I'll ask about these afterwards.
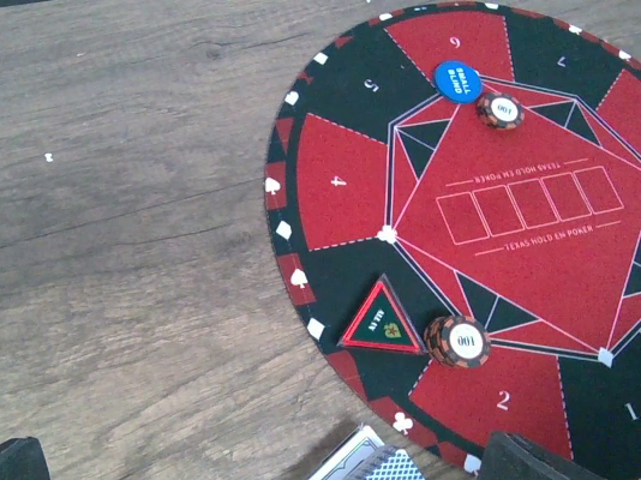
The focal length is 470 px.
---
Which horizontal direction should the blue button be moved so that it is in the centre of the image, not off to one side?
left
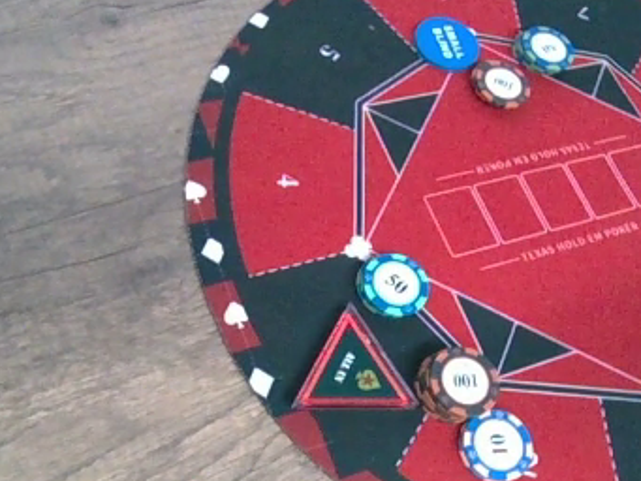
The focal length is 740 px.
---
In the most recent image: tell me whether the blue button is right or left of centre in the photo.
right
